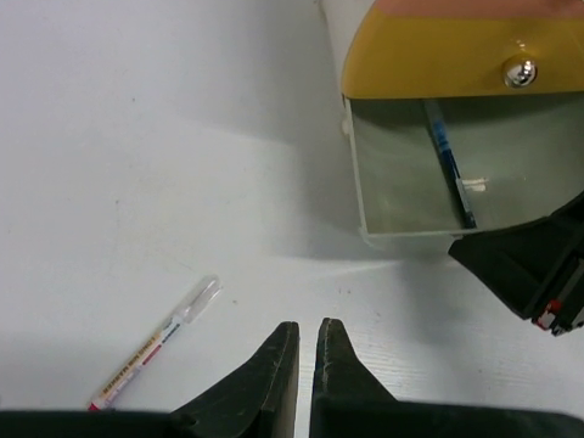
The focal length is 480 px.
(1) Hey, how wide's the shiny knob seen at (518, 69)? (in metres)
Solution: About 0.02 metres.
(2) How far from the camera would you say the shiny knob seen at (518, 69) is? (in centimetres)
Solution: Roughly 30 centimetres from the viewpoint.
